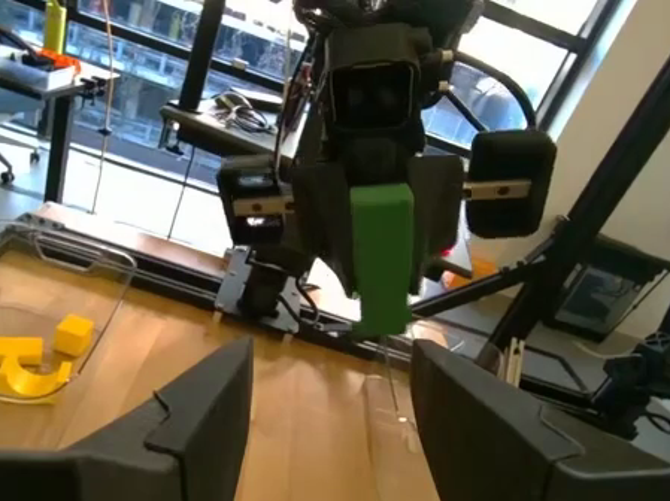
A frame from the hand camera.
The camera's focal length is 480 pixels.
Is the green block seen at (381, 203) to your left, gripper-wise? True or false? false
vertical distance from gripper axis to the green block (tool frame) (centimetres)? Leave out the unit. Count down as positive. -1.1
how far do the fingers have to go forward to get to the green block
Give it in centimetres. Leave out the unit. 11.9
